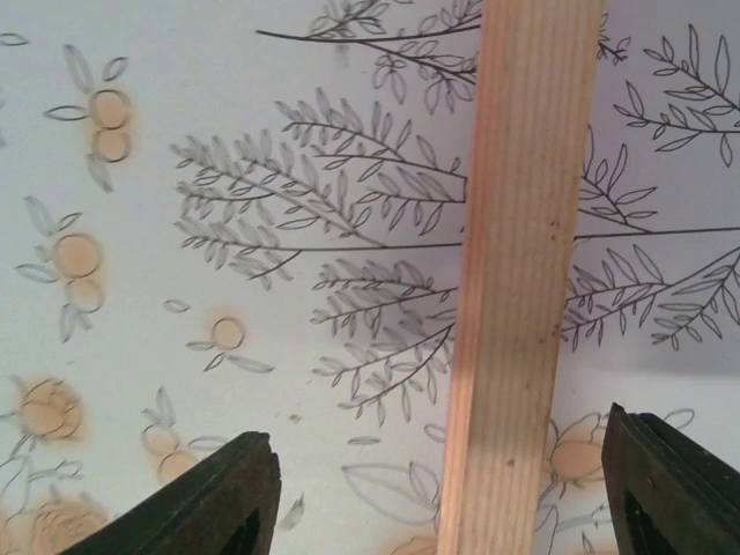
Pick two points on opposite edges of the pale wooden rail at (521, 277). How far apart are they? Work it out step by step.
True size ≈ 2.1 cm
Edges: (462, 272), (565, 281)
Size in pixels = sqrt((565 - 462)^2 + (281 - 272)^2) = 103 px
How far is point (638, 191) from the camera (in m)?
0.104
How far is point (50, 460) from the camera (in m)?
0.135
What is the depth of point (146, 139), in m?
0.114
